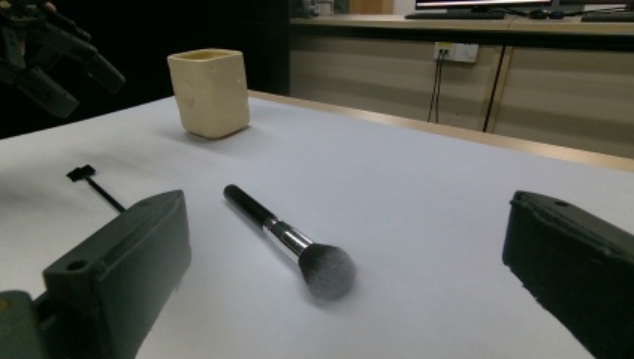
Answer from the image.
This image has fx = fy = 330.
camera to the point at 364,81 distance pls
(Unit: inches) Digits only.
Answer:
63.0
camera to the point at 509,45 distance pls
(Unit: inches) Digits only.
Answer:
37.2
camera to the point at 272,343 distance pls
(Unit: inches) Digits only.
Answer:
7.3
camera to the point at 311,304 distance pls
(Unit: inches) Digits only.
Answer:
8.3
camera to the point at 411,33 distance pls
(Unit: inches) Digits only.
Answer:
45.5
camera to the point at 373,123 distance pls
(Unit: inches) Digits only.
Answer:
19.6
How far does the point at 411,33 sit from the point at 272,343, in inches? Digits only.
Answer:
47.4
What's the distance from my viewpoint to the point at 337,210, in inches? Digits only.
Answer:
11.9
